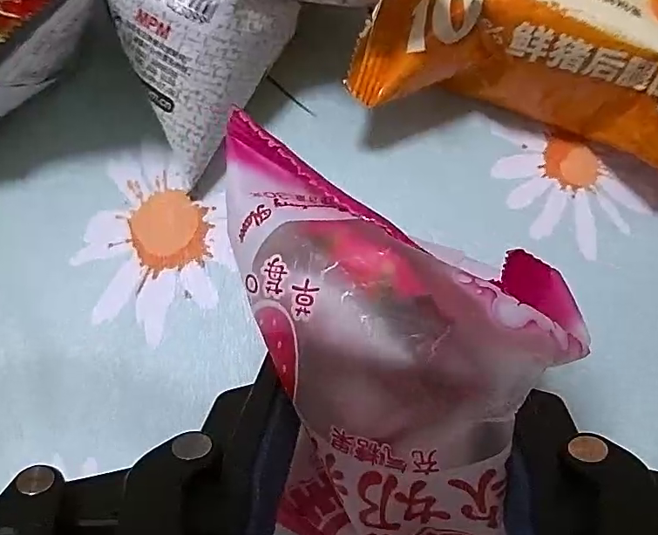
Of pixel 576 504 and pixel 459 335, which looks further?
pixel 459 335

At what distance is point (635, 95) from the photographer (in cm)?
13.6

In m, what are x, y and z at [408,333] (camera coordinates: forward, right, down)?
(0.092, 0.013, 0.011)

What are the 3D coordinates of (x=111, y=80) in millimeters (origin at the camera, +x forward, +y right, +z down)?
(173, -79, -64)

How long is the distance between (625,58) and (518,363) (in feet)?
0.324

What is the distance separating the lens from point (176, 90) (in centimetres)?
14.1

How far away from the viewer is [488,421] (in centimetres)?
8.8

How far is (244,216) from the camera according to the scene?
0.105m

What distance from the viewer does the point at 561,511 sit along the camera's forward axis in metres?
0.069

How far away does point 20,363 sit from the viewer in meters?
0.149

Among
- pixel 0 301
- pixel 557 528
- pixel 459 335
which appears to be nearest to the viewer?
pixel 557 528

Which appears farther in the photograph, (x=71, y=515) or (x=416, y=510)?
(x=416, y=510)

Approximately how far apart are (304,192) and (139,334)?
79 mm

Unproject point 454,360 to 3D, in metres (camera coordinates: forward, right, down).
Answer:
(0.089, 0.021, 0.016)

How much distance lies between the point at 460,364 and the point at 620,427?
9.1 centimetres

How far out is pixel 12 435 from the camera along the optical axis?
0.470 feet

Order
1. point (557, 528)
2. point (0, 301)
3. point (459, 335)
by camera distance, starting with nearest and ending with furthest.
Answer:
1. point (557, 528)
2. point (459, 335)
3. point (0, 301)

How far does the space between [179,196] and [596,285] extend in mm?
134

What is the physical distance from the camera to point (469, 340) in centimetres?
9.0

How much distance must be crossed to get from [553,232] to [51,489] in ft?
0.498

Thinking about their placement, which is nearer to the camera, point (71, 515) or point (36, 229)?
point (71, 515)

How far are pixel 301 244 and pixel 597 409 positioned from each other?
10.8 cm

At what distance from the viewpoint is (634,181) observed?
0.163 metres
